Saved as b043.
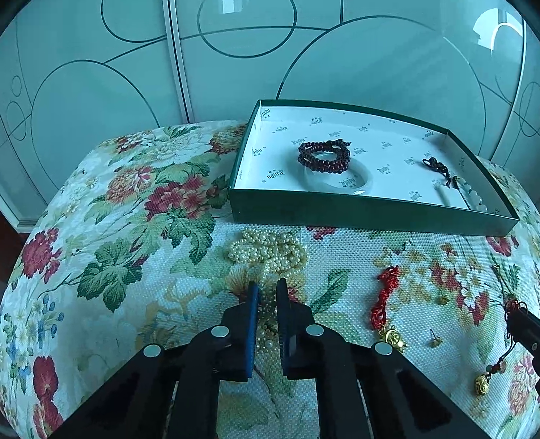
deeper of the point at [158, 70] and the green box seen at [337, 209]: The point at [158, 70]
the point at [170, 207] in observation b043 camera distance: 195 millimetres
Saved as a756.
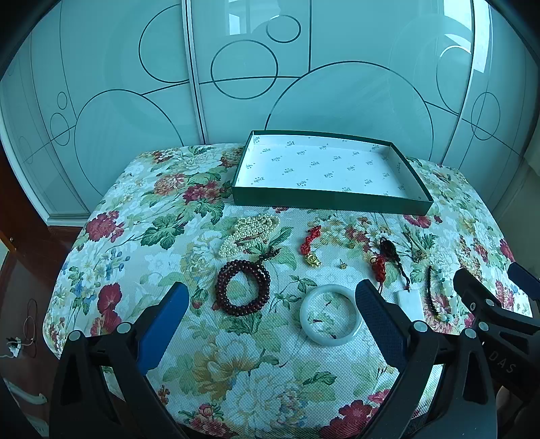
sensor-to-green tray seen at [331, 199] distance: 290 millimetres
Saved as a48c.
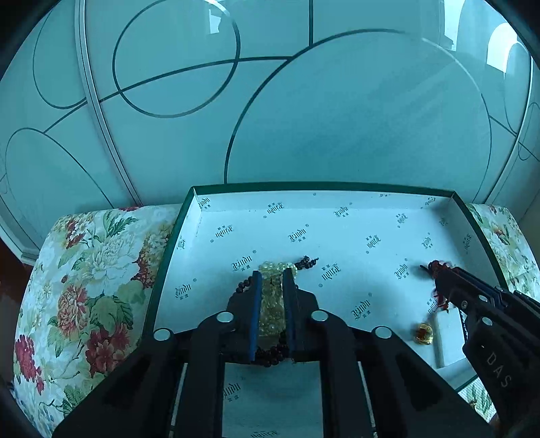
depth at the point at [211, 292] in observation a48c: 161 millimetres
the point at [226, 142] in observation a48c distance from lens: 225 millimetres
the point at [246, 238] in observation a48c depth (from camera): 199 millimetres
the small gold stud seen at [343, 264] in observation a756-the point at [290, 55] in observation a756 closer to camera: The small gold stud seen at [343, 264] in observation a756
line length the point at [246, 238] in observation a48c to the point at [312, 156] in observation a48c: 129 millimetres
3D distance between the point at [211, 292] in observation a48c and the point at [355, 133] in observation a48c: 228 millimetres
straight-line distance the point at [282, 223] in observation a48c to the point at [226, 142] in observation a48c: 116 millimetres
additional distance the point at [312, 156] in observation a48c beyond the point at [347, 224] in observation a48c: 32 millimetres
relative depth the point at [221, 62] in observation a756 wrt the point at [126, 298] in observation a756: 137 millimetres
